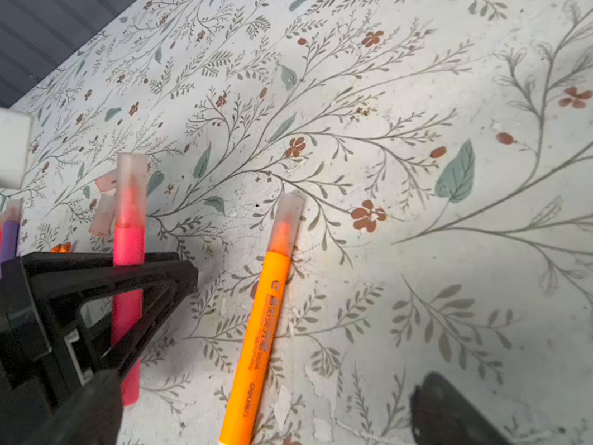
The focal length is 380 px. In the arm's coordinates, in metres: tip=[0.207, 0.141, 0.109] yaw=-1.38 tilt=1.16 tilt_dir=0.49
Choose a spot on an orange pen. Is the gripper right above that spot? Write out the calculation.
Orange pen: pixel (237, 431)
Where the gripper would land: (393, 417)
Offset right in the picture ≈ -0.075 m
Offset up in the picture ≈ -0.003 m
Picture right, in the arm's axes = (cos(yaw), sin(yaw)) = (cos(-1.38), sin(-1.38)) = (0.190, -0.982)
Picture up, in the arm's axes = (-sin(yaw), cos(yaw)) = (0.982, 0.190)
Move = offset right · picture right + offset up · picture up = -0.075 · (0.190, -0.982) + (-0.003) · (0.982, 0.190) = (-0.017, 0.073) m
Target = tip + move = (0.207, 0.141) + (-0.017, 0.073) = (0.190, 0.214) m
Length of the move = √((-0.017)² + 0.073²) = 0.075 m
Lined up (within 0.02 m)? 0.075 ≥ 0.02, so no
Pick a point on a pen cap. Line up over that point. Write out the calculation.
Pen cap: pixel (289, 207)
Where the gripper would land: (393, 417)
Offset right in the picture ≈ -0.041 m
Offset up in the picture ≈ 0.107 m
Picture right, in the arm's axes = (cos(yaw), sin(yaw)) = (cos(-1.38), sin(-1.38)) = (0.190, -0.982)
Picture up, in the arm's axes = (-sin(yaw), cos(yaw)) = (0.982, 0.190)
Move = offset right · picture right + offset up · picture up = -0.041 · (0.190, -0.982) + 0.107 · (0.982, 0.190) = (0.097, 0.061) m
Target = tip + move = (0.207, 0.141) + (0.097, 0.061) = (0.304, 0.202) m
Length of the move = √(0.097² + 0.061²) = 0.115 m
Already lined up (within 0.02 m)? 0.115 ≥ 0.02, so no
